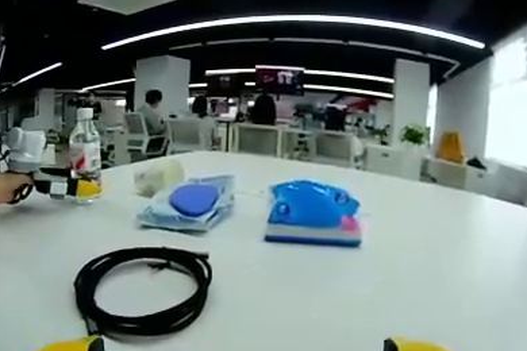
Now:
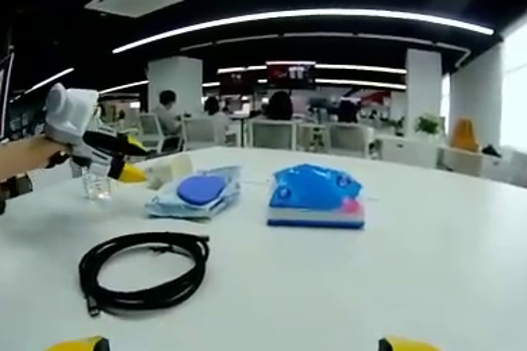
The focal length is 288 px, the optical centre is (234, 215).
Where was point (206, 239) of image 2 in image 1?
[205, 257]
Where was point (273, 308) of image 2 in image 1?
[280, 332]
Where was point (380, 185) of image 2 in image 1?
[373, 199]
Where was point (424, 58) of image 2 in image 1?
[413, 68]
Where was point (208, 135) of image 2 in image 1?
[194, 137]
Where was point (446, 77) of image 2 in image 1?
[434, 88]
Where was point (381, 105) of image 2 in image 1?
[367, 113]
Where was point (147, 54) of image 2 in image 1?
[136, 52]
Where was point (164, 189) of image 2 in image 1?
[156, 198]
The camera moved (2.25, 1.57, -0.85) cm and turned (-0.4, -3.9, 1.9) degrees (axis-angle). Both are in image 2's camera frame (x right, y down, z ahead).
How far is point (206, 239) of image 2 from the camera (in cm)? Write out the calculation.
In image 1: (205, 257)
Lens distortion: small
Corrected for the turn = (205, 257) rotated by (0.4, 3.9, -1.9) degrees = (226, 255)
Parallax in x = 226 − 206 = 20 px
Pixels from centre = 226 − 234 = -8 px
Depth = (focal length × move right − pixels from centre × move ahead) / parallax = (288 × 2.25 − (-8) × (-0.85)) / 20 = (648 − 6.8) / 20 = 641.2 / 20 = 32.1 cm
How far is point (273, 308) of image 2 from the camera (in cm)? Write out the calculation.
In image 1: (280, 332)
Lens distortion: too large to triangulate
Estimated depth ≈ 21.6 cm
